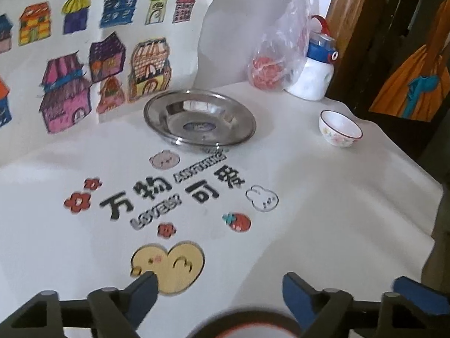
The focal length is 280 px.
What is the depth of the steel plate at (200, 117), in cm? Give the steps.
Physical span ≈ 16.3 cm
Edges: (143, 111), (256, 126)
Span in pixels = √((256 − 143)² + (126 − 111)²) = 114 px
Depth = focal length × physical span / span in pixels = 280 × 16.3 / 114 = 40.0 cm
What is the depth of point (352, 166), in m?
0.432
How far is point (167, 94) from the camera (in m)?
0.411
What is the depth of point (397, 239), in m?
0.341
